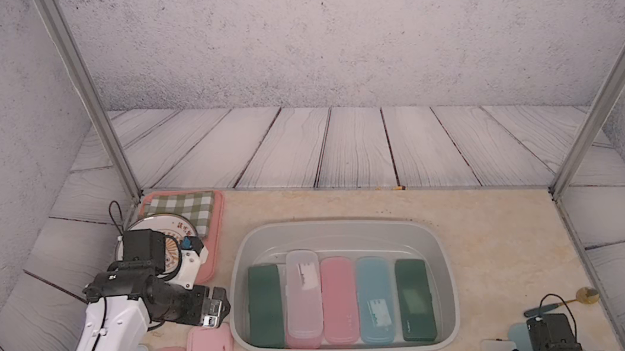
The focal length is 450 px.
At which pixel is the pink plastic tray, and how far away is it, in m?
(218, 199), 1.208 m
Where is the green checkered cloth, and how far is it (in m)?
(198, 208), 1.175 m
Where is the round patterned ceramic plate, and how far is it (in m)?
(172, 227), 1.121 m
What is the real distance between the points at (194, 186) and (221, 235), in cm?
22.1
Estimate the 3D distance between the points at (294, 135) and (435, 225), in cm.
42.9
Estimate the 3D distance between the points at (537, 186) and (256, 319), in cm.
86.9
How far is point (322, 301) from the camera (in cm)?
96.7
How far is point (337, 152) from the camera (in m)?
1.181
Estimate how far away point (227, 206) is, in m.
1.203
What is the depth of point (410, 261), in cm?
106.0
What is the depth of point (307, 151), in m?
1.173
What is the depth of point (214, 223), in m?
1.154
